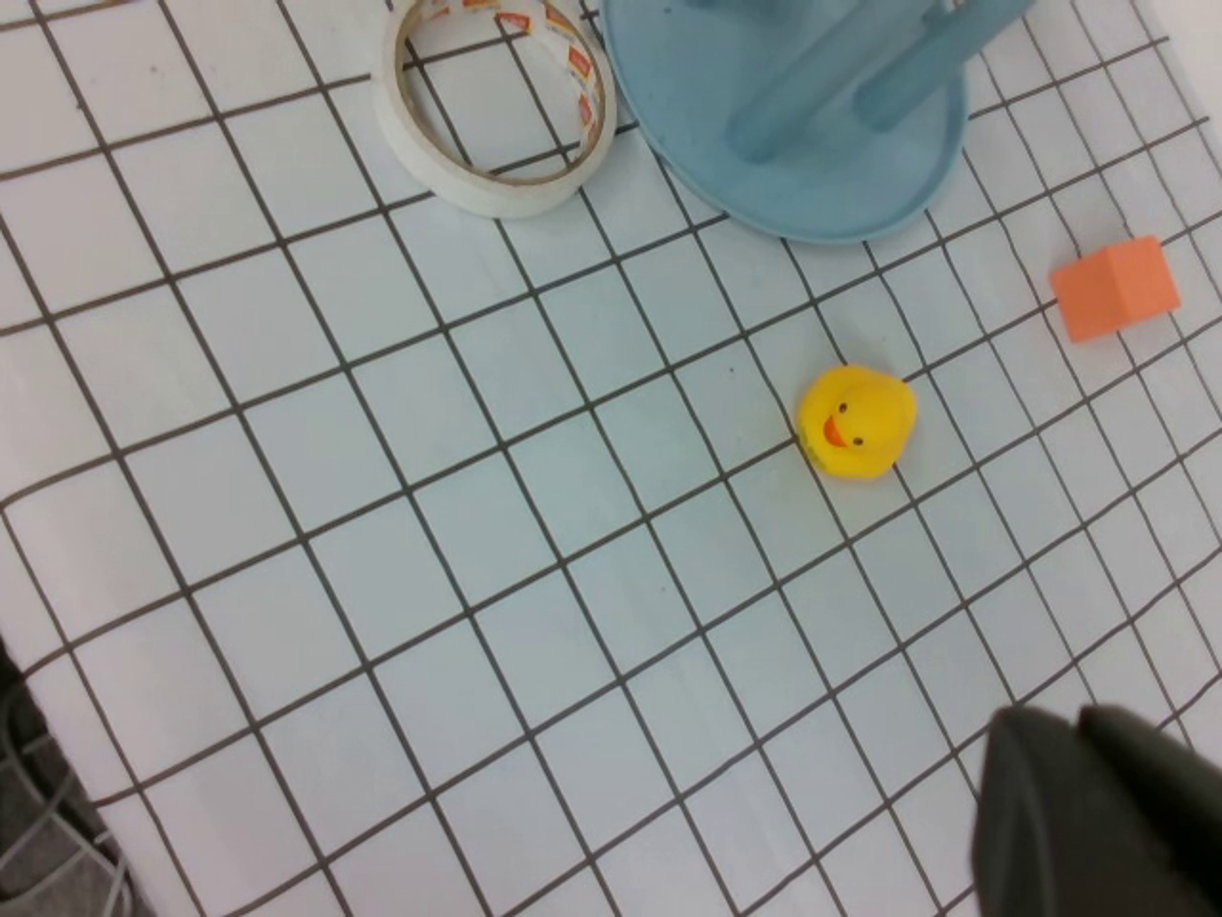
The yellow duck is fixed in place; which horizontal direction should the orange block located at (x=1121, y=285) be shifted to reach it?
Left
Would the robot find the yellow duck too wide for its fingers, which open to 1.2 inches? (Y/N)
Y
